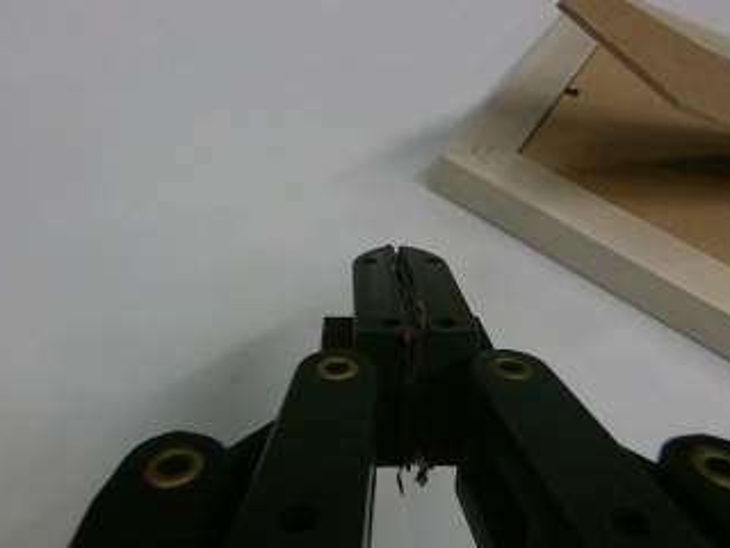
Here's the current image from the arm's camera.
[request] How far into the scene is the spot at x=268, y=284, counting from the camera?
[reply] 17.3 centimetres
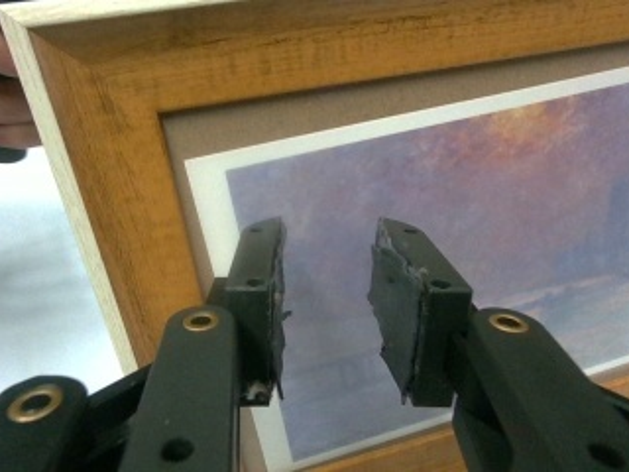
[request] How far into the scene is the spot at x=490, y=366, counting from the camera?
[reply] 6.4 centimetres
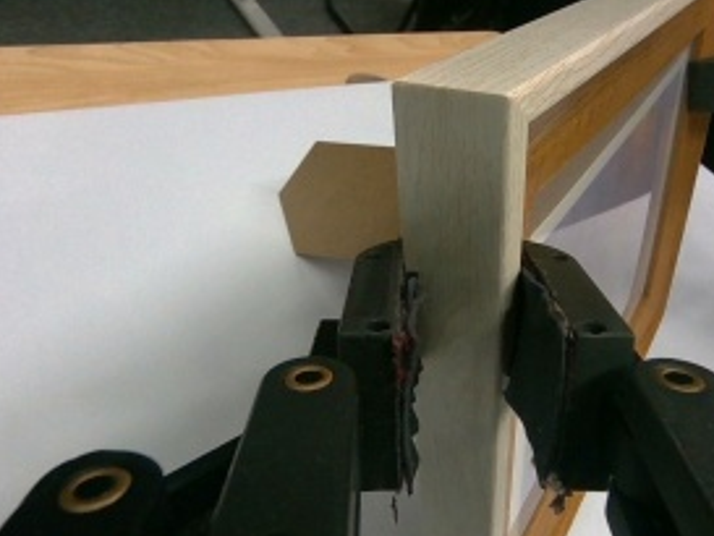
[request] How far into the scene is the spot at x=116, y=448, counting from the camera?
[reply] 21.9 centimetres
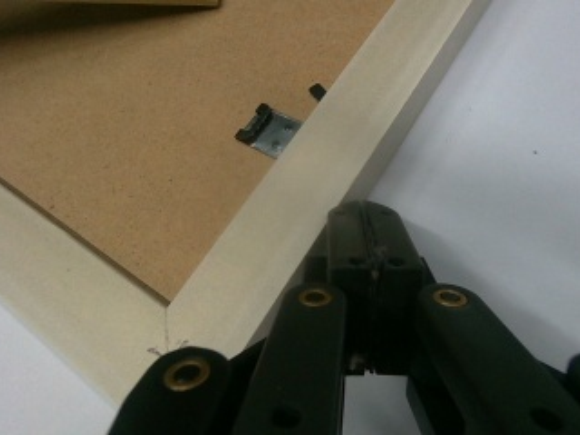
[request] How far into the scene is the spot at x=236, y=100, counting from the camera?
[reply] 13.6 centimetres
